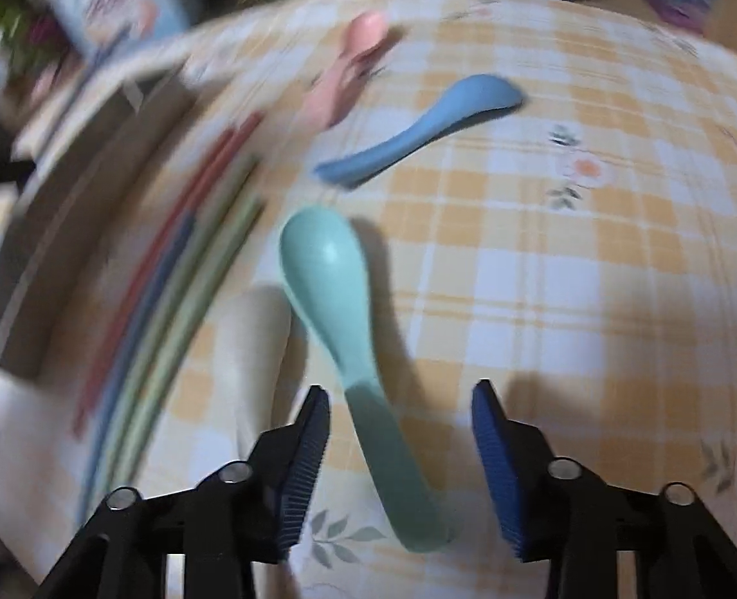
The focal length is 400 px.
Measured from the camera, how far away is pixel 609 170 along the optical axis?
181 millimetres

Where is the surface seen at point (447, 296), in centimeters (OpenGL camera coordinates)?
(3.3, 0.1, -16.5)

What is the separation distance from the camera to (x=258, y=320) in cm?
16.9

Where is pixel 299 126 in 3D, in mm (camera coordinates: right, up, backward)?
(-47, 114, -243)

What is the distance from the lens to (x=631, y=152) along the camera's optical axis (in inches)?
7.27

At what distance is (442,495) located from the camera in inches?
5.07

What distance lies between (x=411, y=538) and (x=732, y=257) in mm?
207

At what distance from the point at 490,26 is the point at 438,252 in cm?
25.3

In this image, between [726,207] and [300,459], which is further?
[726,207]

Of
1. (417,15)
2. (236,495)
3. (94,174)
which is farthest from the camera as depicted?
(417,15)

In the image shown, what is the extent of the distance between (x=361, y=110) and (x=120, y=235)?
0.183 metres

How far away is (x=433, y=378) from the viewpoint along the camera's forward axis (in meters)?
0.150

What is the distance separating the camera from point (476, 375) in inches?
5.79

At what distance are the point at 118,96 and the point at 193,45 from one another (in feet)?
0.514

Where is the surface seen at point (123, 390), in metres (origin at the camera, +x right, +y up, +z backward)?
(-0.128, -0.047, -0.174)

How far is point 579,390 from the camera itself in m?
0.135

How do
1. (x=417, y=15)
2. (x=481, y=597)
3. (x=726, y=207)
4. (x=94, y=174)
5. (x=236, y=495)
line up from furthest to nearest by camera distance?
1. (x=417, y=15)
2. (x=94, y=174)
3. (x=726, y=207)
4. (x=481, y=597)
5. (x=236, y=495)

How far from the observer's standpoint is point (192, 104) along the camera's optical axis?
0.297 meters

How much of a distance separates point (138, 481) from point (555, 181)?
25.6cm

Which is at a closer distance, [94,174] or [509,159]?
[509,159]

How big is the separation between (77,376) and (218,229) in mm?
126

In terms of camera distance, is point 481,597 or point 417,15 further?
point 417,15

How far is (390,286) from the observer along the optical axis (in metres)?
0.173
